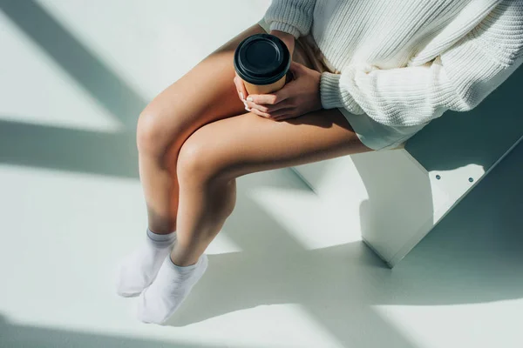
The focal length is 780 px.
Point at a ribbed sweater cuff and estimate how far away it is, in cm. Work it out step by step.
Location: (334, 92)
Edges: (322, 73), (349, 110)
Size in the image = sqrt((349 - 322)^2 + (110 - 73)^2) = 46 px
True size ≈ 8.0 cm
Depth = focal length * true size / size in the image = 780 * 8.0 / 46 = 135.7 cm
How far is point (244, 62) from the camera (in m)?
1.276
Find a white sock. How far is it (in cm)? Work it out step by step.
Location: (169, 290)
Edges: (139, 319), (204, 254)
Size in the image = sqrt((204 - 139)^2 + (319 - 254)^2) = 92 px
True size ≈ 18.5 cm
Depth = focal length * true size / size in the image = 780 * 18.5 / 92 = 156.8 cm
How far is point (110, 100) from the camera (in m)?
1.893
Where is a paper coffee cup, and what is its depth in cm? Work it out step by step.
Location: (262, 63)
Edges: (259, 34), (265, 93)
Size in the image = sqrt((265 - 259)^2 + (93 - 34)^2) = 59 px
True size ≈ 9.8 cm
Depth = focal length * true size / size in the image = 780 * 9.8 / 59 = 129.6 cm
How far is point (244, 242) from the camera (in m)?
1.750
